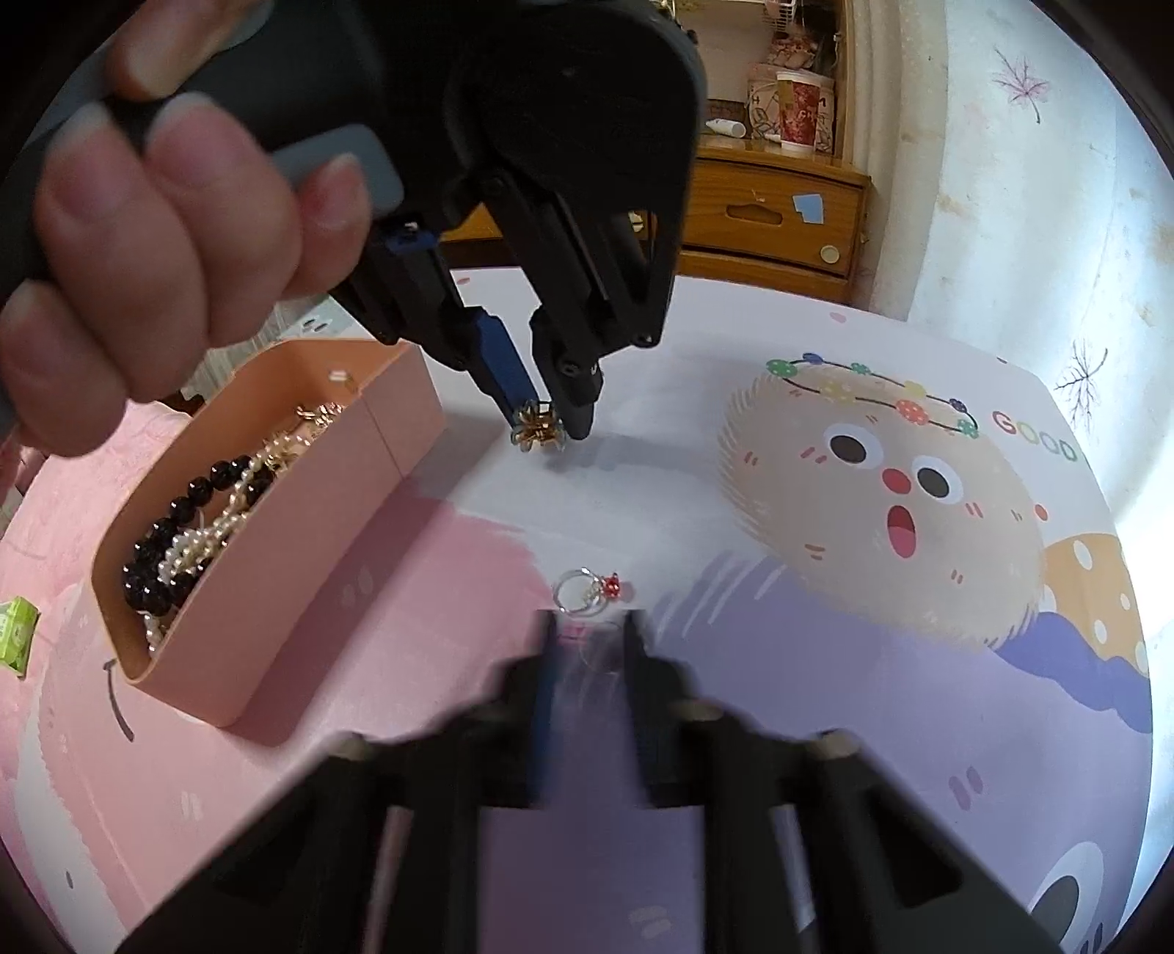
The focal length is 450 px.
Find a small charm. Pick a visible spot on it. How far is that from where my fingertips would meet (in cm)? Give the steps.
Where the fingertips would meet: at (593, 629), depth ≈ 12.9 cm
Small charm: at (536, 422), depth ≈ 16.7 cm
Forward = object depth − fingertip depth = 16.7 − 12.9 = 3.8 cm
Right of the fingertips ≈ -2.1 cm
Down from the fingertips ≈ -6.8 cm
Total distance = √(forward² + right² + down²) = √(3.8² + (-2.1)² + (-6.8)²) = 8.1 cm
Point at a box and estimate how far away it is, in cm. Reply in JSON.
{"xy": [218, 650], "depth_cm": 10.7}
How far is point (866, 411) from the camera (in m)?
0.19
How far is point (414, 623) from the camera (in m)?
0.14
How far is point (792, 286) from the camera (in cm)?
62.7
